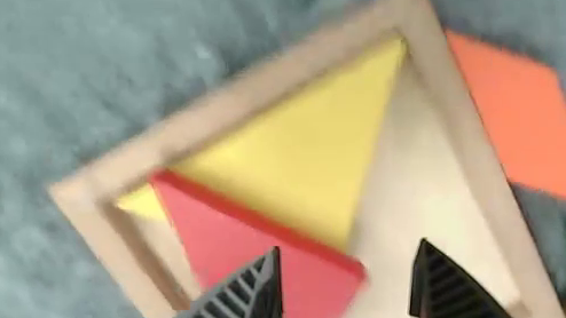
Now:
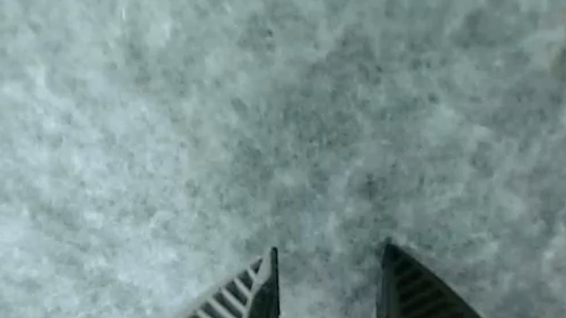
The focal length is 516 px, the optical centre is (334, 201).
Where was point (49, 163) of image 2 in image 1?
out of view
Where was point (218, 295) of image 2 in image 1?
on the gripper
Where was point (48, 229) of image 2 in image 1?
out of view
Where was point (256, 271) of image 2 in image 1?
on the gripper
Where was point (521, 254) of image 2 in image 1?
out of view
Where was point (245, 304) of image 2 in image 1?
on the gripper
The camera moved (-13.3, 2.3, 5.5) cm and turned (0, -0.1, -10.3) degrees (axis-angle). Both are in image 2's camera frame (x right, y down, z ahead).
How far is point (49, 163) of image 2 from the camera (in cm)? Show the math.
Same point in image 1: out of view, so can't triangulate
Depth ~ 11.5 cm
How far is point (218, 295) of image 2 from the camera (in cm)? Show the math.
Same point in image 1: it moves with the camera, so can't triangulate
Depth ~ 10.6 cm
